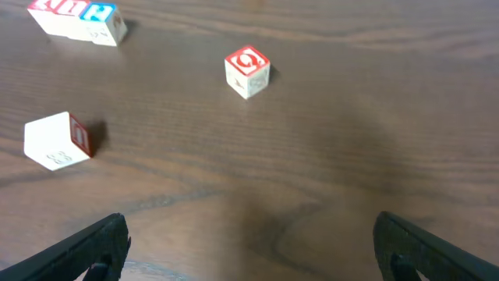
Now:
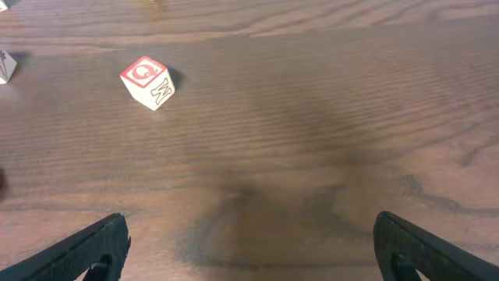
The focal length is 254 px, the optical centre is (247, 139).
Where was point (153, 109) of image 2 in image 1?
[245, 98]
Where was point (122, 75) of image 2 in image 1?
[226, 59]
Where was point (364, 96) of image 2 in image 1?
[464, 132]
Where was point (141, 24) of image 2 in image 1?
[241, 14]
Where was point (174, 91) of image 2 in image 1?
[267, 85]
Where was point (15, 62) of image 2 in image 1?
[126, 29]
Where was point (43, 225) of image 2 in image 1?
[133, 182]
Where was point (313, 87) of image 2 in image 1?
[408, 110]
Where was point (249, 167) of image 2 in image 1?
[332, 176]
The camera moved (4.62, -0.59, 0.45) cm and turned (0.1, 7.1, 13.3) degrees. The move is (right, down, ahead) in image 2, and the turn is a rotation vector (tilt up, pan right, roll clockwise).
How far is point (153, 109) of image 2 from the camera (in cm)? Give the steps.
In image 1: (245, 98)
Lens distortion: small
Without the rotation = (245, 98) rotated by (-0.1, -7.1, -13.3) degrees = (204, 103)
Shift in x = 204 − 153 = 51 px
Pixels from centre = 204 − 247 = -43 px
Depth = (focal length × move right − pixels from centre × move ahead) / shift = (254 × 4.62 − (-43) × 0.45) / 51 = (1173.48 − (-19.35)) / 51 = 1192.83 / 51 = 23.4 cm
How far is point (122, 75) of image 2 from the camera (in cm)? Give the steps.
In image 1: (226, 59)
Lens distortion: small
Without the rotation = (226, 59) rotated by (-0.1, -7.1, -13.3) degrees = (176, 68)
Shift in x = 176 − 122 = 54 px
Pixels from centre = 176 − 247 = -71 px
Depth = (focal length × move right − pixels from centre × move ahead) / shift = (254 × 4.62 − (-71) × 0.45) / 54 = (1173.48 − (-31.95)) / 54 = 1205.43 / 54 = 22.3 cm
